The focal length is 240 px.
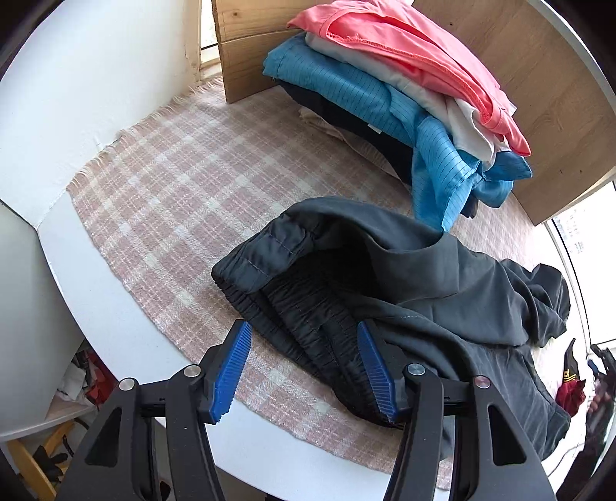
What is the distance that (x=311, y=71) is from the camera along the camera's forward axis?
0.184 m

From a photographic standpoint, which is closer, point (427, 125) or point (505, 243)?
point (427, 125)

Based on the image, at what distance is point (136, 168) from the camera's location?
0.669 feet

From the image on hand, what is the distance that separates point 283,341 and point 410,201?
0.222 m

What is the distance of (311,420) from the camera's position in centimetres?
17.3

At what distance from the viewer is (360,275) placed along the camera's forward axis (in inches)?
7.14

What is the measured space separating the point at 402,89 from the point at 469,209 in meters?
0.148

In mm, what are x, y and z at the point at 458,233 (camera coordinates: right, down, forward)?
(224, -38, 289)

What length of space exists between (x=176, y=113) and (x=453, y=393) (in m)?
0.372

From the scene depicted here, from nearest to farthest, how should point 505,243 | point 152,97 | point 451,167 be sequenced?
point 451,167 → point 152,97 → point 505,243

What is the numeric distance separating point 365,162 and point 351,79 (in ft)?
0.357

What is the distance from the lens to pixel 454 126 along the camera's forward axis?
0.158 meters

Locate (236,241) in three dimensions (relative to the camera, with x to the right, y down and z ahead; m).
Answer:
(-0.060, -0.017, 0.207)

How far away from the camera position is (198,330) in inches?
6.95

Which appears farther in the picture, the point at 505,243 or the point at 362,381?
the point at 505,243

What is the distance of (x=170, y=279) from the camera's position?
0.183m

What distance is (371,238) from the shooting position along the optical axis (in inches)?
5.94

